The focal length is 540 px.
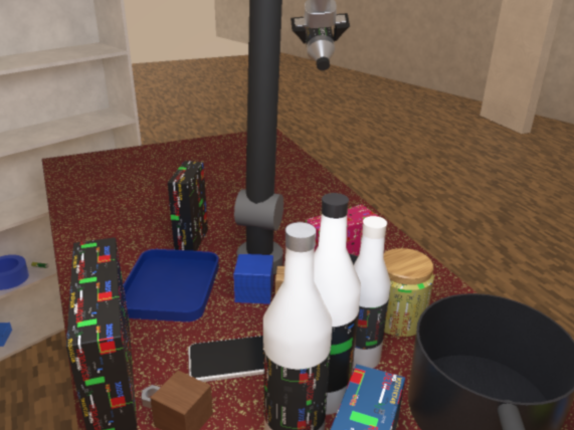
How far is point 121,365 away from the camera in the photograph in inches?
24.95

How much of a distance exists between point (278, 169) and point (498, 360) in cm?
76.9

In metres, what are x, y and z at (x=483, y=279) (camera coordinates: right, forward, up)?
(0.737, 2.023, -0.244)

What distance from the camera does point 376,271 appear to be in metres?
0.715

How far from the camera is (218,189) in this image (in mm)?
1295

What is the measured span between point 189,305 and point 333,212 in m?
0.408

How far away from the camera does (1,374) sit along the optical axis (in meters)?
1.583

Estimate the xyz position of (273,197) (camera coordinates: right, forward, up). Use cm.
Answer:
(-2.2, 93.2, 3.0)

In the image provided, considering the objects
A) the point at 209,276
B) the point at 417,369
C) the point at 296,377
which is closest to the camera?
the point at 296,377

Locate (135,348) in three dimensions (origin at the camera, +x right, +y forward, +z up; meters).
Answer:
(-0.228, 0.821, -0.201)

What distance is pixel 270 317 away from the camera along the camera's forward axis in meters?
0.579

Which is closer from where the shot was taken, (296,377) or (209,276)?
(296,377)

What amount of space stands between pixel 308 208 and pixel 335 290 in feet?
1.979

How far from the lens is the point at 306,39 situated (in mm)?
1234

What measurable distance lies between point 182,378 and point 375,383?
24.5 cm

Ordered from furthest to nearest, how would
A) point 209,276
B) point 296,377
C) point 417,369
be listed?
point 209,276
point 417,369
point 296,377

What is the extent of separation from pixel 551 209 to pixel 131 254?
7.027ft

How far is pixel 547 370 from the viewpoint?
2.393 ft

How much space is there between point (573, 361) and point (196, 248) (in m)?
0.667

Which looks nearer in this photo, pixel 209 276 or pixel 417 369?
pixel 417 369

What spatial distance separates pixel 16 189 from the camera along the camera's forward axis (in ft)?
5.382

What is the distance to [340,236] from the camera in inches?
24.04
